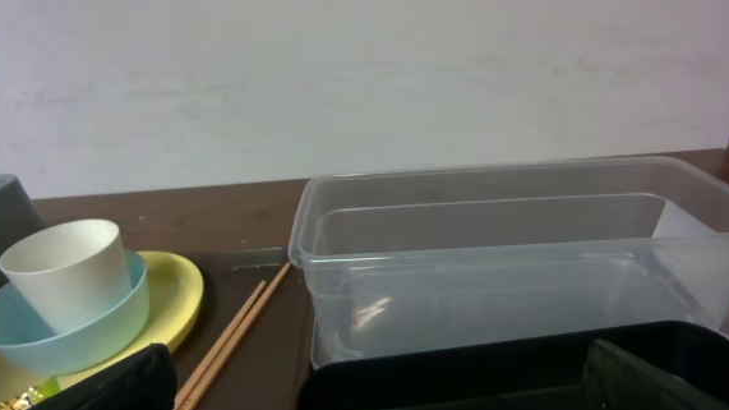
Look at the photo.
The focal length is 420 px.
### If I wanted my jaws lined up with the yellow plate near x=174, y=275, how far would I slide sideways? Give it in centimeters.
19.0 centimeters to the left

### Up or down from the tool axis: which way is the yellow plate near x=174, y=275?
down

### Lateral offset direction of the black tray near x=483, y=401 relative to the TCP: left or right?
right

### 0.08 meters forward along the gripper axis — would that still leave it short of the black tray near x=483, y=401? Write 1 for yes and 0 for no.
1

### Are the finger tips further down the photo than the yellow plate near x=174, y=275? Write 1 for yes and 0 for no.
1

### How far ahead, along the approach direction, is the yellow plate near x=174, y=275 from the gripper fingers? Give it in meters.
0.268 meters

